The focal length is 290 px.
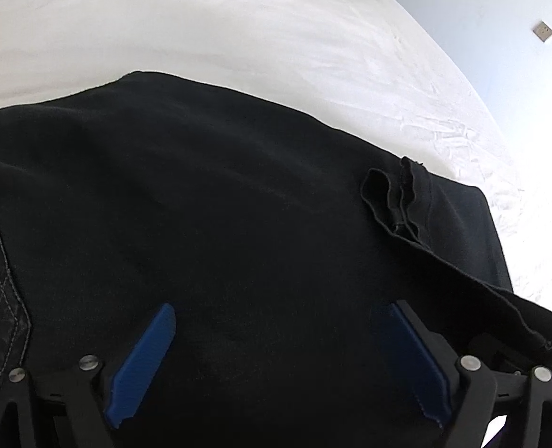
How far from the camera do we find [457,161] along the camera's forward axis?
0.921 ft

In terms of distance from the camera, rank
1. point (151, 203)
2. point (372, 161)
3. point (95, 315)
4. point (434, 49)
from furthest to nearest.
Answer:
point (434, 49) > point (372, 161) > point (151, 203) > point (95, 315)

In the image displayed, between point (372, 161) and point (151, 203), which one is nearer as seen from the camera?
point (151, 203)

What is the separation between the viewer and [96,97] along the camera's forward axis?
0.474 ft

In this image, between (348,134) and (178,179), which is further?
(348,134)

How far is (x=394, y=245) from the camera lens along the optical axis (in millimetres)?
179

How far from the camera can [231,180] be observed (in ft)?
0.510

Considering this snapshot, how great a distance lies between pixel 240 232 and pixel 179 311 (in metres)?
0.050

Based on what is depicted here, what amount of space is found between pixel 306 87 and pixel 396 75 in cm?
17.1

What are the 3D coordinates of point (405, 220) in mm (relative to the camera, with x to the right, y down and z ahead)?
(90, -2, 187)

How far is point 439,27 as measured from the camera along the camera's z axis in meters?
1.249

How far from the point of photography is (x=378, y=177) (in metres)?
0.202

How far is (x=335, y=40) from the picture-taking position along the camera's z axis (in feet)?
0.986

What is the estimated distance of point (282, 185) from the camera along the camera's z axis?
16.8 cm

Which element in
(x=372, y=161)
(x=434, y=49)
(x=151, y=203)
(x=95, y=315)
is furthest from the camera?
(x=434, y=49)

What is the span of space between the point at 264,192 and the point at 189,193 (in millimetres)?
42

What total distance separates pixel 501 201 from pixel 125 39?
447 millimetres

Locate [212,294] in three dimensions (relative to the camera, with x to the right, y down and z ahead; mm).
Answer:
(-29, 32, 129)

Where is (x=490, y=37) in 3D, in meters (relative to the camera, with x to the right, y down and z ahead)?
(1.104, -0.959, 0.952)

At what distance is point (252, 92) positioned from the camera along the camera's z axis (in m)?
0.206

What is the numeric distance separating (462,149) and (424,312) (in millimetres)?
247

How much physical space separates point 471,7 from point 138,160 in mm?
1868

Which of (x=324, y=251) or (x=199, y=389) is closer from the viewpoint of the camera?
(x=199, y=389)
